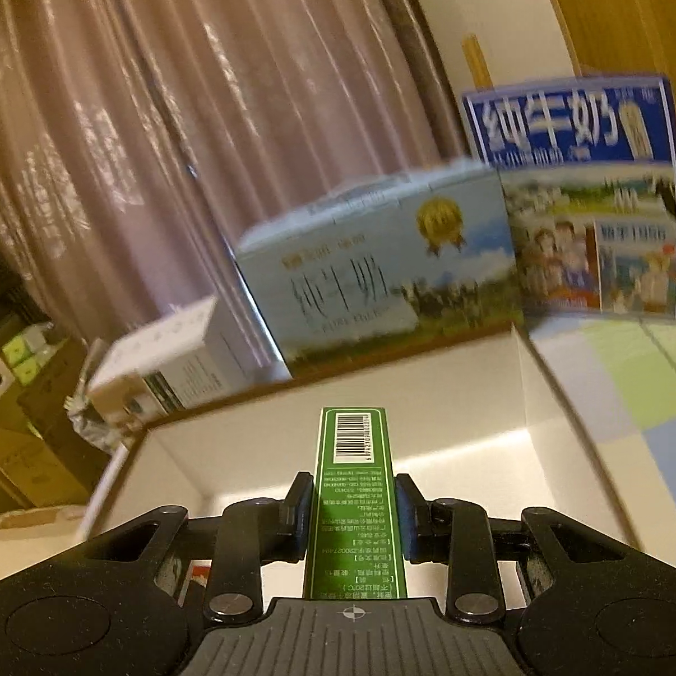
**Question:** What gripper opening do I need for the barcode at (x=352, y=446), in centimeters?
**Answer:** Around 1.3 cm

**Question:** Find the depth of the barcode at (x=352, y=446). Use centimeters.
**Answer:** Around 14.1 cm

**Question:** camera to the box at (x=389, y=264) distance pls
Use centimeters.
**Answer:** Around 40.3 cm

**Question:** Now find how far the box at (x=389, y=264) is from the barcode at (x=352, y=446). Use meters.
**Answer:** Around 0.299 m

